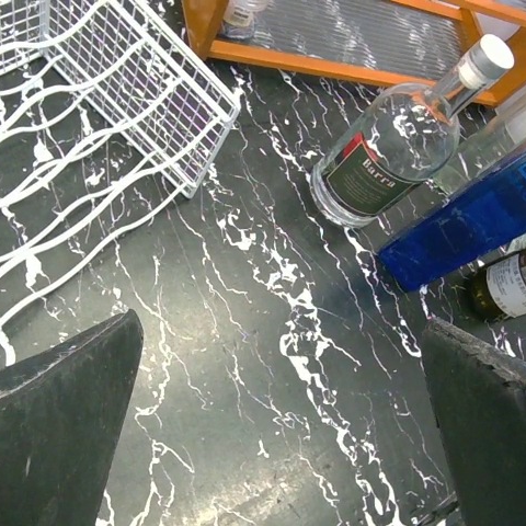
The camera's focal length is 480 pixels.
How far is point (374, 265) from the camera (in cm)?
54.0
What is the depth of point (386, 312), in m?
0.524
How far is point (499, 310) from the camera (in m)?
0.558
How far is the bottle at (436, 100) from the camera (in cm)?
45.1
